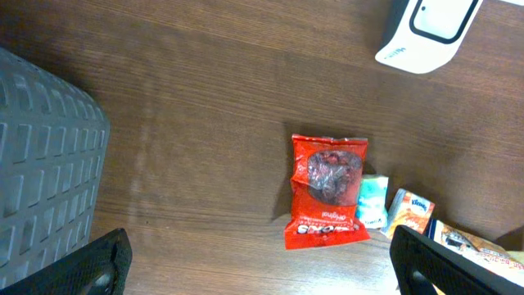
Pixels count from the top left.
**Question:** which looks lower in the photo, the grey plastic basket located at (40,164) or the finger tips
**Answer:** The finger tips.

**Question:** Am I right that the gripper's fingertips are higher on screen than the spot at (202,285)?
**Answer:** Yes.

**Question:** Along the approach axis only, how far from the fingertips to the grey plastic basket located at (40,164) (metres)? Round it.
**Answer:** 0.10 m.

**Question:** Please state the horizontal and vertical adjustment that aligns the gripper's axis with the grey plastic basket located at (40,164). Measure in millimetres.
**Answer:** 170 mm left and 27 mm down.

